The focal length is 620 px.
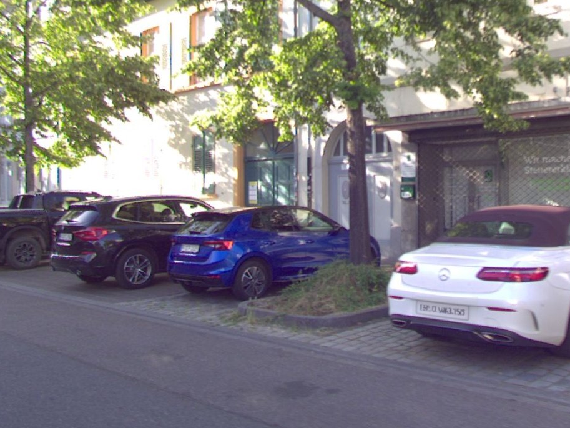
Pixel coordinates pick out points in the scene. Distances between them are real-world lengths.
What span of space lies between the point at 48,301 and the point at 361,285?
5.41 m

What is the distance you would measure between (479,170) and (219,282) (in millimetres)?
7316

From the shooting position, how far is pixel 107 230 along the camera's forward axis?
11422 mm

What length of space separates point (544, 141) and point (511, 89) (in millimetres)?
4295

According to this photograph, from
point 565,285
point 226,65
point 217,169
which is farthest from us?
point 217,169

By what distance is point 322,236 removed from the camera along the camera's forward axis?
35.1 ft

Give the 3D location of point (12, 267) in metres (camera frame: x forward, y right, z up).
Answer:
(15.40, -6.28, -1.19)

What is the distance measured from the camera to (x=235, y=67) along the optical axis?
10.8 m

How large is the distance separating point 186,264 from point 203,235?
541 mm

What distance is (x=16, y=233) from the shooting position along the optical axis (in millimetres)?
15723

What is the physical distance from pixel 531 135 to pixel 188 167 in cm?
1243

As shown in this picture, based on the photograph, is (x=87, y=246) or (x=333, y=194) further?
(x=333, y=194)

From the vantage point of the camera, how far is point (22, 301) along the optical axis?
36.1 ft

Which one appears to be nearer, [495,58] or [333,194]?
[495,58]

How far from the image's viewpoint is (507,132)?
10.4 m

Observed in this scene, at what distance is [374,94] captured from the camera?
902 centimetres

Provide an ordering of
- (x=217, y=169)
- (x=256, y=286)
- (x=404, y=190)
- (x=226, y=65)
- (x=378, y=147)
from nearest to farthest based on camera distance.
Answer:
(x=256, y=286) < (x=226, y=65) < (x=404, y=190) < (x=378, y=147) < (x=217, y=169)

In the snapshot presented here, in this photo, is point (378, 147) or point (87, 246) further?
point (378, 147)

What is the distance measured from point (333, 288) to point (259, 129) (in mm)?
3447

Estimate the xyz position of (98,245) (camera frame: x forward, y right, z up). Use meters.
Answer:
(11.16, -3.16, -0.52)

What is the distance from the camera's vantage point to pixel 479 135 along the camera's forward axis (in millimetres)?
13022

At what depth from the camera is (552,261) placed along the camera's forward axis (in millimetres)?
5390

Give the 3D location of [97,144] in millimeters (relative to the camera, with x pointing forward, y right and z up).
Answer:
(19240, -5523, 2017)
